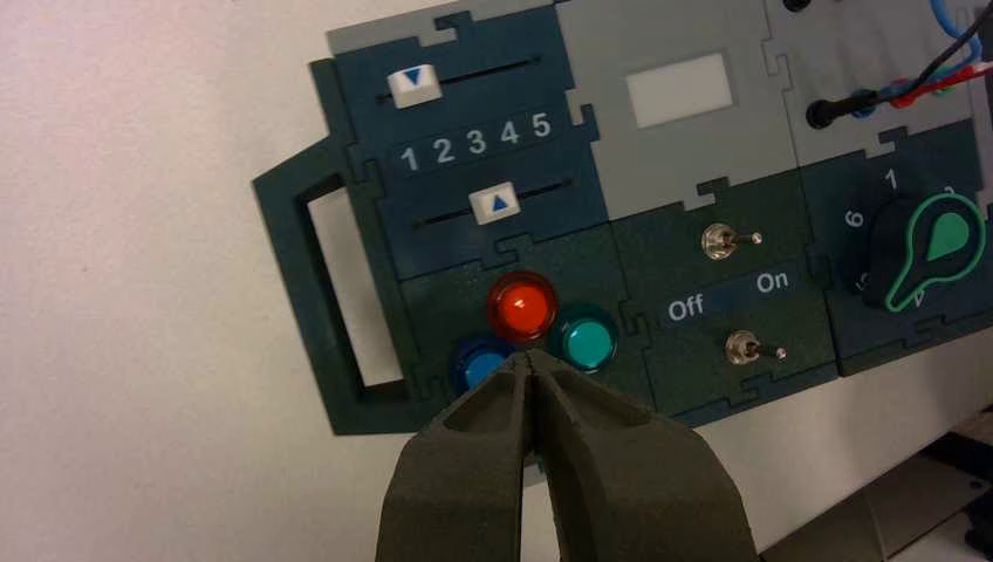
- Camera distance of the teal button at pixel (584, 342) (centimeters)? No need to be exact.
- Roughly 23 centimeters.
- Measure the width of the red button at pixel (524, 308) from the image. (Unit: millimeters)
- It measures about 32 millimeters.
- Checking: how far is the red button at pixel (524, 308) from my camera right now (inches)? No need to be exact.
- 9 inches or so.
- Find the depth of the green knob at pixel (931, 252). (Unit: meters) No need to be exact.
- I'd say 0.23 meters.
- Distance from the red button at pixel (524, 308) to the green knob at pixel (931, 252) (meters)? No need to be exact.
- That's roughly 0.19 meters.
